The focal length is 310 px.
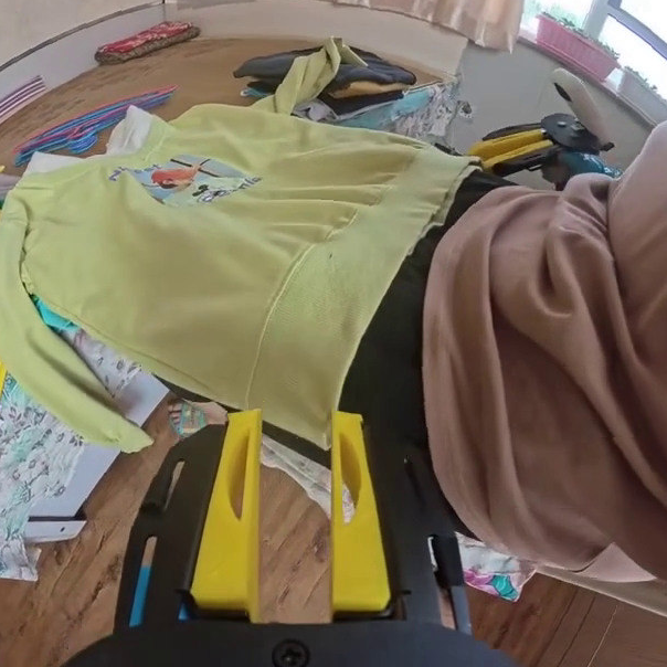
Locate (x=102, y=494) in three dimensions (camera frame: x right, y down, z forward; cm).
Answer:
(-61.8, 39.4, 60.2)

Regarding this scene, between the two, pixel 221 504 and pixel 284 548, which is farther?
pixel 284 548

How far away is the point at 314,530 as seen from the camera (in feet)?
2.153

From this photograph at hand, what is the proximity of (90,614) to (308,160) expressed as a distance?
1.123 metres

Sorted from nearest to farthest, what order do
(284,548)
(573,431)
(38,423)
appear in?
(573,431)
(38,423)
(284,548)

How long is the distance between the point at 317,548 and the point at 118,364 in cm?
61.3

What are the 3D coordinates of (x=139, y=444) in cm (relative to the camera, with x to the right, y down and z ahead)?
(-36.6, 19.3, 48.7)

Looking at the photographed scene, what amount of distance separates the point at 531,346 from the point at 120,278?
1.171ft

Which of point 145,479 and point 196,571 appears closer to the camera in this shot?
point 196,571

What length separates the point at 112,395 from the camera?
47.9 centimetres

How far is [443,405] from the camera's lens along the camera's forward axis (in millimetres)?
180

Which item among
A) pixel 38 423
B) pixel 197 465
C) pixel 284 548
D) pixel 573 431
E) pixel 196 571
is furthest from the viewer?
pixel 284 548

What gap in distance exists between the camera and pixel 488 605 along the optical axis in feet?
1.980

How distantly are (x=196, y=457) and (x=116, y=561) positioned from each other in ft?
2.809

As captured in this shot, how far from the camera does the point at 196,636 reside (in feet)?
0.110

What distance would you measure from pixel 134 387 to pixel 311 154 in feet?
1.730

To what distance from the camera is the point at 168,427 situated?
2.391 ft

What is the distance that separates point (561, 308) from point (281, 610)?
81.8 centimetres

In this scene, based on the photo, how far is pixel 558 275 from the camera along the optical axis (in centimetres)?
14.7

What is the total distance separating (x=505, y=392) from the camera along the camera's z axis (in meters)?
0.159

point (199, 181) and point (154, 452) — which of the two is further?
point (154, 452)

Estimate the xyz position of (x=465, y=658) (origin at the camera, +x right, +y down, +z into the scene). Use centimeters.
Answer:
(2.7, 5.6, 3.3)

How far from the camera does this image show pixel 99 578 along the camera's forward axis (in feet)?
1.589
